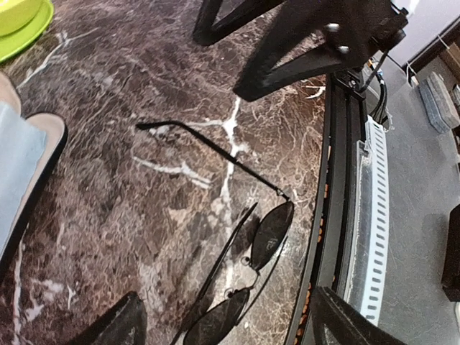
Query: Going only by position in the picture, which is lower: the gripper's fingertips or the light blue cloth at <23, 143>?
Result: the gripper's fingertips
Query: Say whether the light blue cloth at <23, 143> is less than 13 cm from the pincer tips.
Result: no
